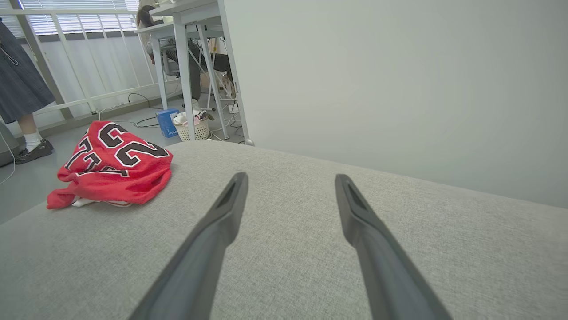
[INFO] foreground pick, the garment at <113, 166> vs pixel <88, 74>: The garment at <113, 166>
[INFO] pixel <368, 45> depth: 469 millimeters
[INFO] camera depth of pixel <525, 195>: 414 millimeters
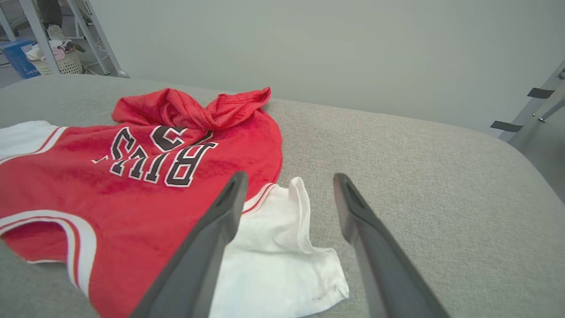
[INFO] foreground pick, the laundry basket at <70, 63> vs the garment at <133, 186>: The garment
[INFO] pixel <214, 252> depth: 70 millimeters
[INFO] camera depth of pixel <98, 205>: 215 millimeters
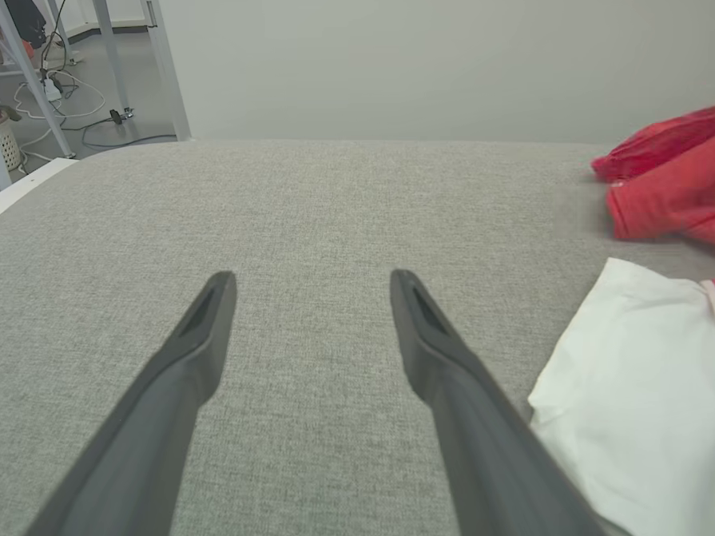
[INFO] foreground pick, pixel <78, 328> vs the grey padded table at <281, 198>: Pixel <78, 328>
[INFO] pixel <347, 240> depth: 249 millimeters
[INFO] camera depth of pixel <152, 176>: 321 millimeters
